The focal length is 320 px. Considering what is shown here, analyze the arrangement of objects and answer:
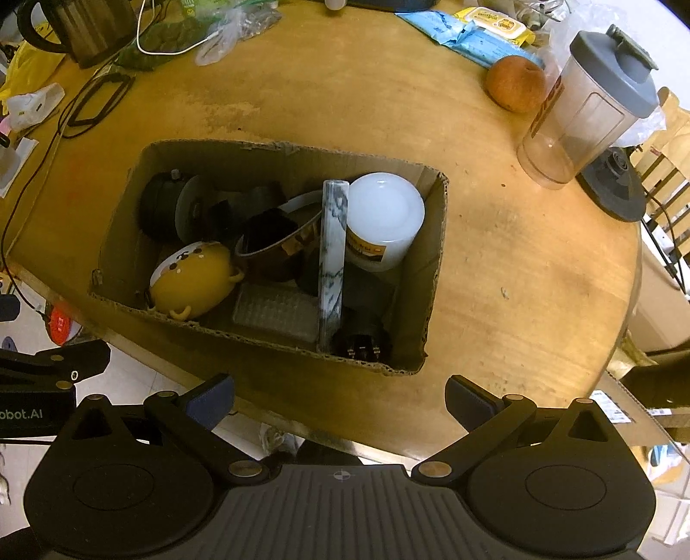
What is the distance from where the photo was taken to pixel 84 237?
0.27 meters

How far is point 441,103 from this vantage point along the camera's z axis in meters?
0.32

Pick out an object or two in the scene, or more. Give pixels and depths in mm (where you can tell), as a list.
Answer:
- black wheel (161, 209): 212 mm
- clear plastic tray (276, 312)
- marble-patterned bar (332, 254): 203 mm
- open cardboard box (413, 293): 212 mm
- black lid (614, 189)
- shaker bottle (591, 107)

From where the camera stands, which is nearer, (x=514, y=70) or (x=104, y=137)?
(x=514, y=70)

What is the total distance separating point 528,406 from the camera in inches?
3.19

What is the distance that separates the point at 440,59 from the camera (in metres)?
0.34

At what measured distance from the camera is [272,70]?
32.8 centimetres

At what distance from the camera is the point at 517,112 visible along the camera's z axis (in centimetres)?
31.5

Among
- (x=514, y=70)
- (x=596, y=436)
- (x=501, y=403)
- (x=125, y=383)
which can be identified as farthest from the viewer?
(x=125, y=383)

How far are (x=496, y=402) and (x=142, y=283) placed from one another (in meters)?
0.27

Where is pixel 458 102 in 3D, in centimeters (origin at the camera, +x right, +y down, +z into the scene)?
(14.2, -23.7, 31.9)

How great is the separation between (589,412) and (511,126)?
372 mm

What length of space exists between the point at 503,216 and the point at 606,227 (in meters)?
0.16

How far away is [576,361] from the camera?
247 millimetres

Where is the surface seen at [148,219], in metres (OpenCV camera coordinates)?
(-0.152, -0.063, 0.218)

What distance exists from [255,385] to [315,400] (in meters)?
0.05

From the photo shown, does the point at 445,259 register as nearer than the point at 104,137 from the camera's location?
Yes

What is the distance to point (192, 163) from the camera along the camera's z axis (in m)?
0.23
